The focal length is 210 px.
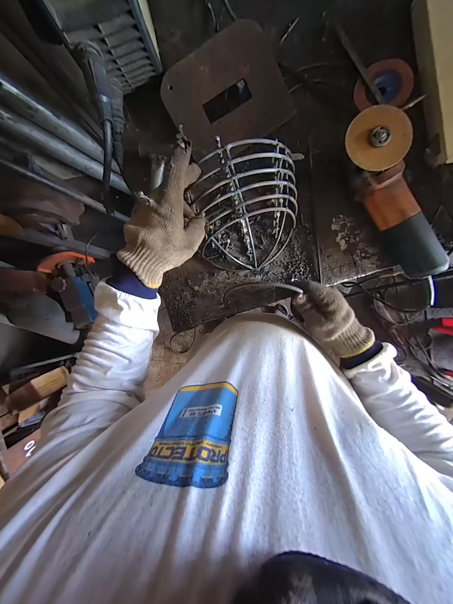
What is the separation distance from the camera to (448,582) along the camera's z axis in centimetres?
12.1

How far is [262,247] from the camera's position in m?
0.429

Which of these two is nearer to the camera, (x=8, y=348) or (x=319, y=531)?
(x=319, y=531)

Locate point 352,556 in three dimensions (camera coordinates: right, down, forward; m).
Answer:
(0.078, 0.157, 0.129)

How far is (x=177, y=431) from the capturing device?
19.2cm

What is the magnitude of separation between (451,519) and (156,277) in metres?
0.342

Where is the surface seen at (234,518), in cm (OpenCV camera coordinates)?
(0.5, 14.5, 13.9)

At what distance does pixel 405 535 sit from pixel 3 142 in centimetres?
146.8

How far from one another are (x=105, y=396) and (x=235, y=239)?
348mm

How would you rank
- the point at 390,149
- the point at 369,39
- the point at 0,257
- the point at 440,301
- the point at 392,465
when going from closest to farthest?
the point at 392,465, the point at 390,149, the point at 369,39, the point at 0,257, the point at 440,301

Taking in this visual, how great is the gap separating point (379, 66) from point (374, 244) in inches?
12.47

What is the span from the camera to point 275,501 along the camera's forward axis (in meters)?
0.149

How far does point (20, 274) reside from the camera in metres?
0.886

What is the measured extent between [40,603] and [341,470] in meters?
0.201

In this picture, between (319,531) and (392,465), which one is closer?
(319,531)

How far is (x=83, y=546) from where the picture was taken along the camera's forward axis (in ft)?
0.421

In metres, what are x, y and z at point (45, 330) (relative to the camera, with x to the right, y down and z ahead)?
(-0.790, 0.126, 0.912)

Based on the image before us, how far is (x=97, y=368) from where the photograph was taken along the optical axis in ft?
0.889

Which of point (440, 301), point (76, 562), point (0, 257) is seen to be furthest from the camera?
point (440, 301)

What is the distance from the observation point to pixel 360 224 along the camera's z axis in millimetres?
417

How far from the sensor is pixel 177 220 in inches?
10.66

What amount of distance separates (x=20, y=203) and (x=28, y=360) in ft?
3.600

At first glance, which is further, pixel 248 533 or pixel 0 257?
pixel 0 257
